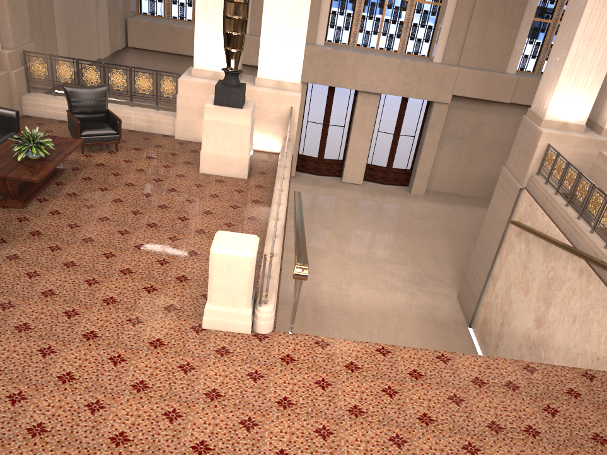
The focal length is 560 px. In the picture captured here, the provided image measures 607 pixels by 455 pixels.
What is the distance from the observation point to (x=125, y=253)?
19.5 ft

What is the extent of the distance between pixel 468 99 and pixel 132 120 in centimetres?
1036

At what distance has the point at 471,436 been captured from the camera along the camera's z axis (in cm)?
419

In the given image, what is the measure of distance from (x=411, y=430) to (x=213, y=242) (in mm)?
2243

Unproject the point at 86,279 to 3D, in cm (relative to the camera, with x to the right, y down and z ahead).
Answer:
(-213, 51, 540)

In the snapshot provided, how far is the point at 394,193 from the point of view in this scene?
16877mm

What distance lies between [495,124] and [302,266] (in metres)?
13.7

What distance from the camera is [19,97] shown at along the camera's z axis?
929cm

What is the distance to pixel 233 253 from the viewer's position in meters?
4.65

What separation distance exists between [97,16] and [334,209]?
7.31 m

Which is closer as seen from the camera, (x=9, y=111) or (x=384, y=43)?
(x=9, y=111)

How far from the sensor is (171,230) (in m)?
6.54

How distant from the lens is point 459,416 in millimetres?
4378

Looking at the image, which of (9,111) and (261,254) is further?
(9,111)

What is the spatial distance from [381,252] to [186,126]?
5949 millimetres

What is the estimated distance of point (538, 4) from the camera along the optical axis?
15.6 metres

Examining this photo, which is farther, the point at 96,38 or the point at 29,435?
the point at 96,38

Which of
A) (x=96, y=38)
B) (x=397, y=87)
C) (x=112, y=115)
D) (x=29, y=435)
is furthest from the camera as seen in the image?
(x=397, y=87)

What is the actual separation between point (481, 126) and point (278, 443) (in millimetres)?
14603

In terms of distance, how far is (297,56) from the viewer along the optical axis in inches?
359

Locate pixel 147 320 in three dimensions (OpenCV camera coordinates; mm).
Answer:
(-1415, 839, 4953)

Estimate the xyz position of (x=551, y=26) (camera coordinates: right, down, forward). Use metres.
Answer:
(6.70, -5.38, 15.81)

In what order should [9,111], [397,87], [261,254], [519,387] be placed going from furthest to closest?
[397,87]
[9,111]
[261,254]
[519,387]
